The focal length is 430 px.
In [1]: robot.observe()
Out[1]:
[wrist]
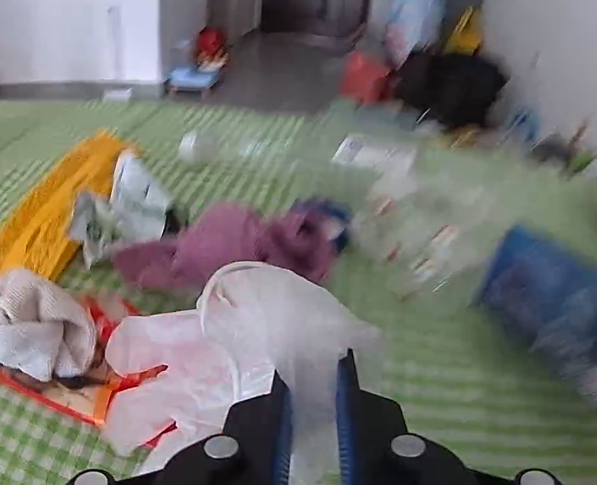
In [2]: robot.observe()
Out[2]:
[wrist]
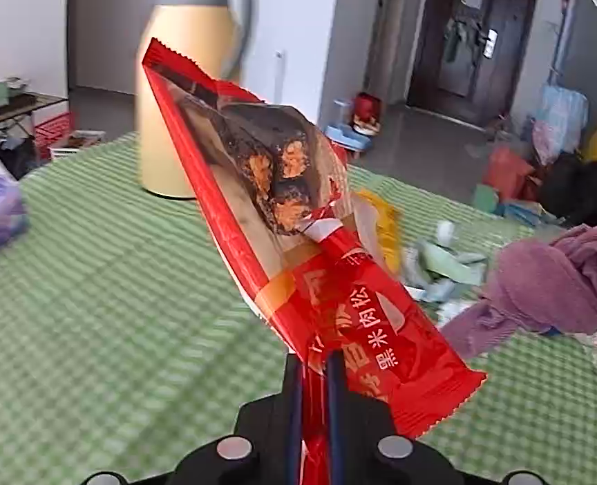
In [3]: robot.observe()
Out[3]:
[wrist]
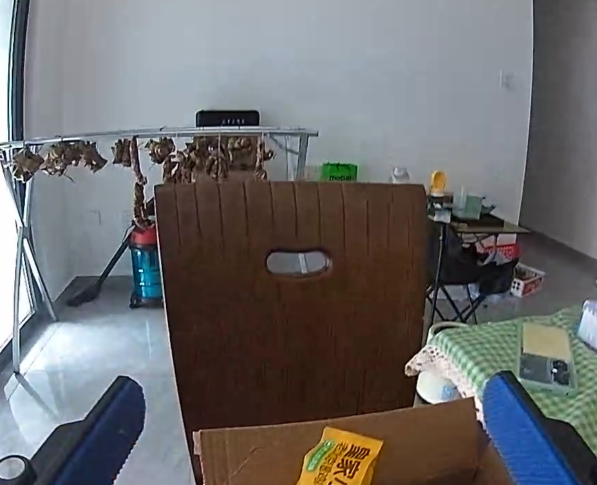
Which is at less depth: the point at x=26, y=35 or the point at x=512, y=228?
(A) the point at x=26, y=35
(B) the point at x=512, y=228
(A)
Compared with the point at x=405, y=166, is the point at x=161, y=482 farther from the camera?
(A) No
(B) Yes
(A)
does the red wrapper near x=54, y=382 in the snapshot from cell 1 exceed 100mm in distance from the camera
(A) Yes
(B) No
(A)
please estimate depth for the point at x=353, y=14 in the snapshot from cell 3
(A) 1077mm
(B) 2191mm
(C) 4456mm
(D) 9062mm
(B)
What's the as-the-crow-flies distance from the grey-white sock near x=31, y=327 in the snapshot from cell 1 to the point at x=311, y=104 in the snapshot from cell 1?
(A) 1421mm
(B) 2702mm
(B)
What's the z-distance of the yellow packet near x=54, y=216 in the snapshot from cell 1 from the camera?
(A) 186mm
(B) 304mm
(B)
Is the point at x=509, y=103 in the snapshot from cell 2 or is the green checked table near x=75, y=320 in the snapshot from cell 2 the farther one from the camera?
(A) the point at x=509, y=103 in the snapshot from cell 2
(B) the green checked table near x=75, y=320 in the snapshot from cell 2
(A)
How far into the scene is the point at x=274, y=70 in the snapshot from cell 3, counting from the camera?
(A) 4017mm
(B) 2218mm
(B)
